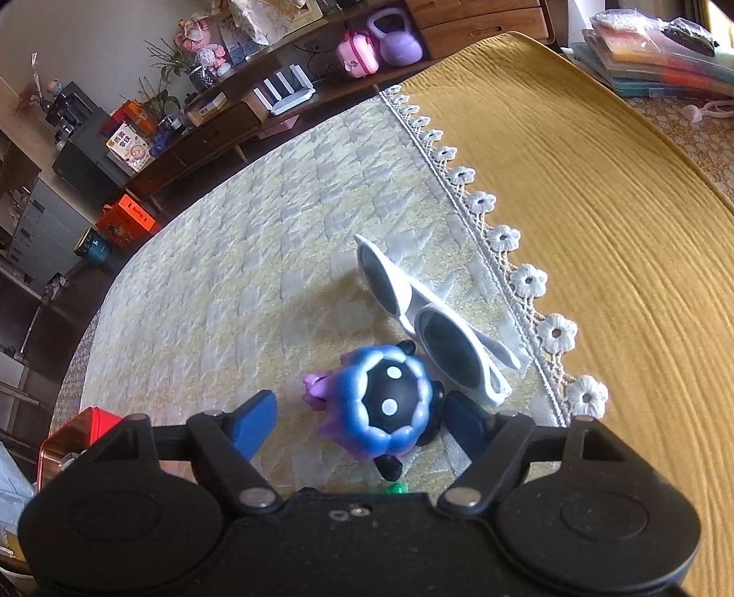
- sensor-to-mustard cloth at pixel [603, 230] distance (inches): 6.6
- measured depth of the red box at pixel [76, 429] (inches): 8.6
- point [614, 177] depth (inches): 7.1
- 3D distance between the mustard cloth at pixel [603, 230] and point [138, 124] (inches): 95.7
